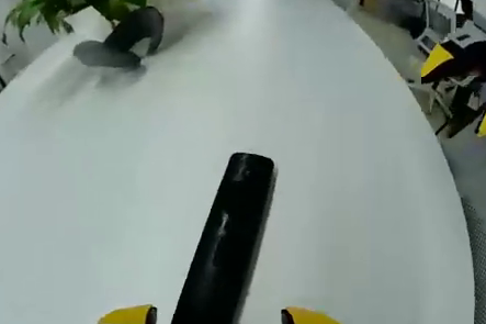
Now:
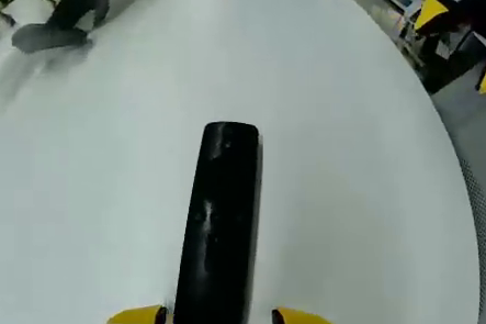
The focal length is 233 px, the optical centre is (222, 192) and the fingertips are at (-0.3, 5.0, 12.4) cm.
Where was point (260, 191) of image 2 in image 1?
[270, 211]
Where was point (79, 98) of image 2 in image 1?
[128, 115]
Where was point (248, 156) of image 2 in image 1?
[262, 184]
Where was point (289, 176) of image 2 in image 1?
[296, 202]
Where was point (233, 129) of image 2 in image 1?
[254, 159]
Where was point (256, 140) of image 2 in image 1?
[271, 171]
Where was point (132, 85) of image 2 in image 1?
[176, 111]
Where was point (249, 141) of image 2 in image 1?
[265, 171]
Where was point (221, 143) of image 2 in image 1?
[243, 170]
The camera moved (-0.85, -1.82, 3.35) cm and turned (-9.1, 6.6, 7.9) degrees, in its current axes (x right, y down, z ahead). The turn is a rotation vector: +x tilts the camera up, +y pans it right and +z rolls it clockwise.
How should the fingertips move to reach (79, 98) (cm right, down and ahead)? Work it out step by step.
In image 1: (128, 115)
Lens distortion: too large to triangulate
Depth by eye ~ 19.0 cm
Right of the camera ~ -14.6 cm
Down from the camera ~ -9.6 cm
Offset = (right, down, depth) - fingertips = (-14.6, -9.6, 19.0) - (-0.3, 5.0, 12.4) = (-14.3, -14.6, 6.6) cm
Would closing now pinch that exact spot? no
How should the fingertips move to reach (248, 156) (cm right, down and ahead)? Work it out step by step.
In image 1: (262, 184)
Lens distortion: small
Without the rotation = (262, 184) rotated by (9.1, -6.6, -7.9) degrees = (231, 143)
Parallax in x = 231 - 248 = -17 px
Pixels from centre = 231 - 222 = 9 px
Depth = (focal length * move right - pixels from centre * move ahead) / parallax = (233 * (-0.85) - 9 * 3.35) / (-17) = (-198.05 - 30.15) / (-17) = -228.2 / (-17) = 13.4 cm
Right of the camera = (x - centre x) * depth / focal length = (248 - 222) * 13.4 / 233 = 1.5 cm
Down from the camera = (y - centre y) * depth / focal length = (156 - 192) * 13.4 / 233 = -2.1 cm
Offset = (right, down, depth) - fingertips = (1.5, -2.1, 13.4) - (-0.3, 5.0, 12.4) = (1.8, -7.1, 1.0) cm
Would closing now pinch that exact spot? no
